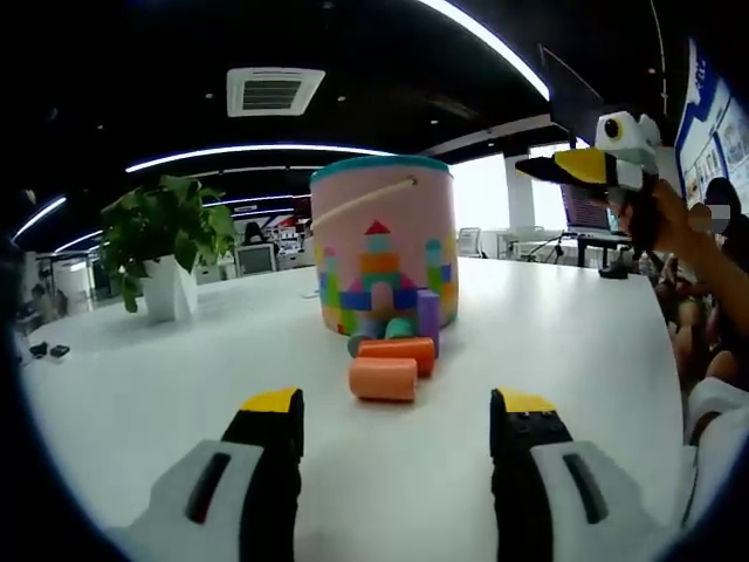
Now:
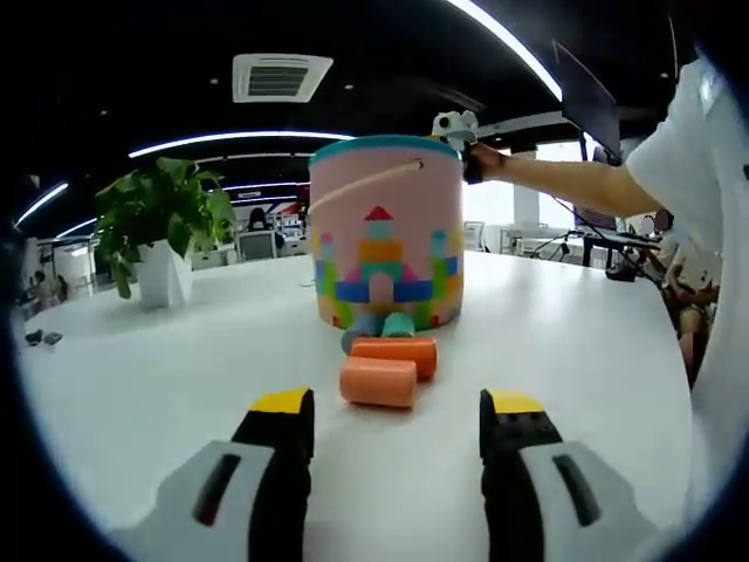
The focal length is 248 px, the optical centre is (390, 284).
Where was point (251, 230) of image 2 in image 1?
[248, 243]
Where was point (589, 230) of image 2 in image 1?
[582, 230]
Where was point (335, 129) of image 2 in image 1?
[330, 141]
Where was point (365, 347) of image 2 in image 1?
[370, 348]
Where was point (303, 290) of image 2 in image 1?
[306, 301]
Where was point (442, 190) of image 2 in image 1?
[435, 203]
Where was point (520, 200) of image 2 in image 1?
[515, 205]
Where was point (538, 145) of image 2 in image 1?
[530, 149]
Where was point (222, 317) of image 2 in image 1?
[231, 329]
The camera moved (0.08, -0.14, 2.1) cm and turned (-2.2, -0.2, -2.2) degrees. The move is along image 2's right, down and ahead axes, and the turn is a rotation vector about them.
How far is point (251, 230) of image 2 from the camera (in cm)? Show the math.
In image 1: (248, 243)
Lens distortion: too large to triangulate
Depth ≈ 243.0 cm
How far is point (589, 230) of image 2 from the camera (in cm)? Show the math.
In image 1: (582, 230)
Lens distortion: too large to triangulate
Depth ≈ 68.0 cm
